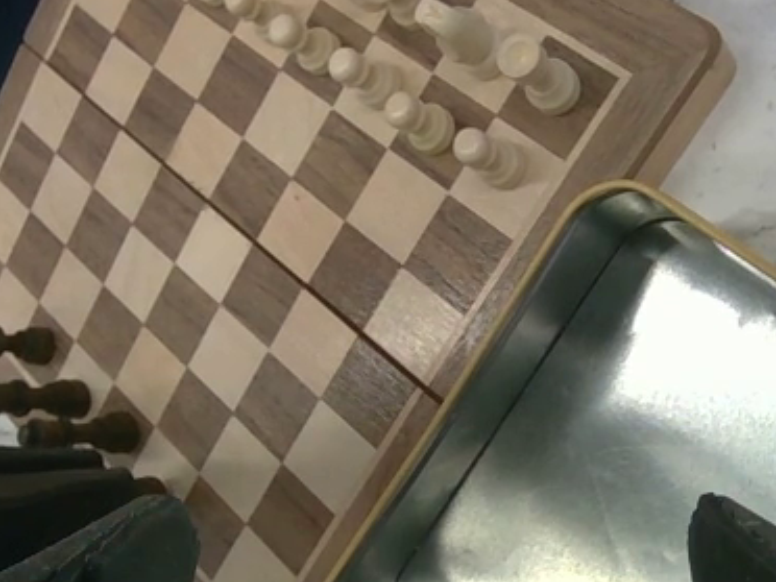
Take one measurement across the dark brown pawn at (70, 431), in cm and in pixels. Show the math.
Actual size: about 4.9 cm
Edge pixels: (19, 431), (140, 431)
Size in the image = 140 - 19 = 121 px
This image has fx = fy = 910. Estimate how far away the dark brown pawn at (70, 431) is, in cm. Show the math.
Distance from the camera = focal length * actual size / size in the image = 910 * 4.9 / 121 = 36.9 cm
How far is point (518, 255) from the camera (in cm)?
29.5
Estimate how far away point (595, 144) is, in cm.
28.3
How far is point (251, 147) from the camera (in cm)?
34.8
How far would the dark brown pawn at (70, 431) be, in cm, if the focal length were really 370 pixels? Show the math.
Distance from the camera = focal length * actual size / size in the image = 370 * 4.9 / 121 = 15.0 cm
